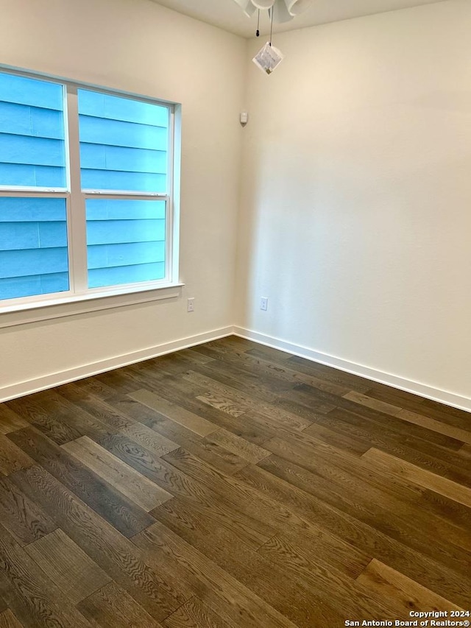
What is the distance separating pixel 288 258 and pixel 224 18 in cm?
190

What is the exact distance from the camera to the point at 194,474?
2.30 metres

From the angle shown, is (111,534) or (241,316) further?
(241,316)

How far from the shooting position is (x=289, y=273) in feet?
13.0

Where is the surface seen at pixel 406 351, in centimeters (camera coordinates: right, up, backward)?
(128, -28, -337)

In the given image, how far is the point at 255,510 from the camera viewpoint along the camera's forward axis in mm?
2070

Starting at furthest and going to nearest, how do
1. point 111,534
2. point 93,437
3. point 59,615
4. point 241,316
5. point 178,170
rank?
1. point 241,316
2. point 178,170
3. point 93,437
4. point 111,534
5. point 59,615

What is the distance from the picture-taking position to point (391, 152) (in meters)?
3.20

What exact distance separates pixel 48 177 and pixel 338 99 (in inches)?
85.6

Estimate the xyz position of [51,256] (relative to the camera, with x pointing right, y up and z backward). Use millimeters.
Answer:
(-1247, 388, -3051)

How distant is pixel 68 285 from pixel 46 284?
0.16 m

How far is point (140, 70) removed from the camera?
317cm

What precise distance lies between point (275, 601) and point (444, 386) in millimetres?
2168

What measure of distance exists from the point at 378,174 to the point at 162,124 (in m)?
1.71

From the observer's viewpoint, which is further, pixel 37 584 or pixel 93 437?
pixel 93 437

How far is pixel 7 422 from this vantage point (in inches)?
105

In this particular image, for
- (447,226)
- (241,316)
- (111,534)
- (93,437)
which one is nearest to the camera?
(111,534)

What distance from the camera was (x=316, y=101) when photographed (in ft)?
11.6

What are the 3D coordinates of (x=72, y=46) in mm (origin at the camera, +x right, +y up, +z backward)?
(-1000, 1643, -2768)

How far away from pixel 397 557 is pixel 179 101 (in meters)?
3.28

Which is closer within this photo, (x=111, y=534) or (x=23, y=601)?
(x=23, y=601)

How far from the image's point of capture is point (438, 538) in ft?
6.44

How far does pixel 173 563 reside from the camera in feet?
5.76
